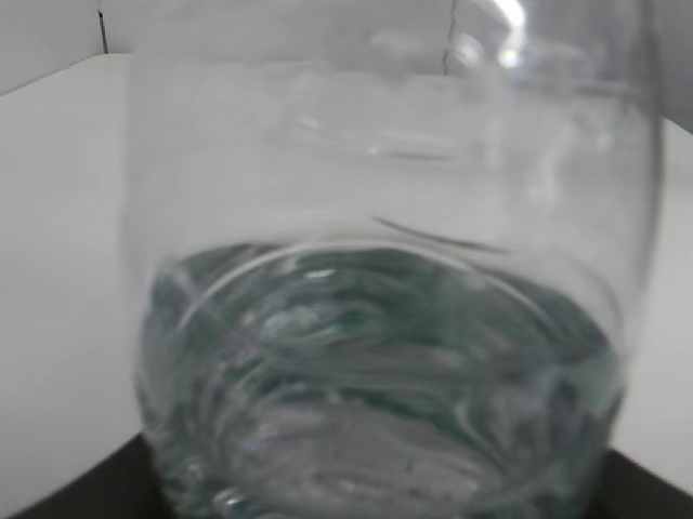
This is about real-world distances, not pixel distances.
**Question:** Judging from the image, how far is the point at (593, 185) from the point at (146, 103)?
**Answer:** ~358 millimeters

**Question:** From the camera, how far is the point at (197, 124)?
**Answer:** ~405 millimeters

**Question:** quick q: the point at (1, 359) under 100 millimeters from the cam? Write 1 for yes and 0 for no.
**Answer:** 0

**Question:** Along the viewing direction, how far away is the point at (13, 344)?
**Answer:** ~207 millimeters

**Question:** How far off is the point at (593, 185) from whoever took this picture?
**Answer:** ~370 millimeters

